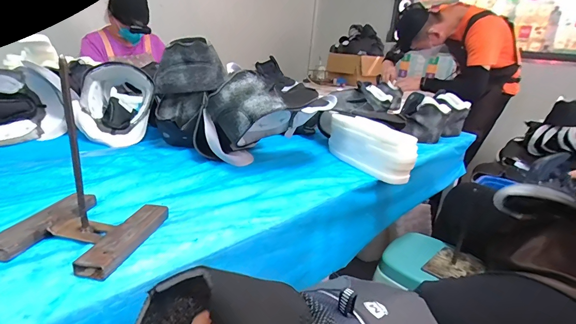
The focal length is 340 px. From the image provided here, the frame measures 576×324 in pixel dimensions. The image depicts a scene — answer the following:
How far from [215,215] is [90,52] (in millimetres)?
1576

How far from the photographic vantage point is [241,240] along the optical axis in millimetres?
517

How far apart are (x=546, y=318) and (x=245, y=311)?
72.9cm

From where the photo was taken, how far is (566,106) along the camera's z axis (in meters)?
1.63

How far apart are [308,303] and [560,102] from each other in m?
1.96

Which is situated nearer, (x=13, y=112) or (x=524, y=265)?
(x=524, y=265)

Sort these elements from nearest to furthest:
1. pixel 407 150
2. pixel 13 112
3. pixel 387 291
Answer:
pixel 387 291 < pixel 407 150 < pixel 13 112

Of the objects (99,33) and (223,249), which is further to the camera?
(99,33)

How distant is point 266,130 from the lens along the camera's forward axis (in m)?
0.87

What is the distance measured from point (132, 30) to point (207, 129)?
1206mm

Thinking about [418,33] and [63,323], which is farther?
[418,33]

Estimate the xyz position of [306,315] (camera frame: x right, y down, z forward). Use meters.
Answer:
(0.013, 0.103, 0.229)

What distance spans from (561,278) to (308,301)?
2.369ft

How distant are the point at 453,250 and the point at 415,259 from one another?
0.498 ft

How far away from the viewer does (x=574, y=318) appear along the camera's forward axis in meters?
0.63

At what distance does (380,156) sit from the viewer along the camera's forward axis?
79.8 centimetres

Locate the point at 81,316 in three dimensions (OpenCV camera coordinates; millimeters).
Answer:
(-217, 162, 356)

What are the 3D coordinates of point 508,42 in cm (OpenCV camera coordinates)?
(102.7, -55.9, 158.4)

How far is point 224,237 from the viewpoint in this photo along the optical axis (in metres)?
0.52

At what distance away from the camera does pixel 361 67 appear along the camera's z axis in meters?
2.75

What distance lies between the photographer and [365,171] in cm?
83.8

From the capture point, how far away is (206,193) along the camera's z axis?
2.163ft

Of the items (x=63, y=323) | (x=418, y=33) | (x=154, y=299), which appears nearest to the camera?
(x=154, y=299)
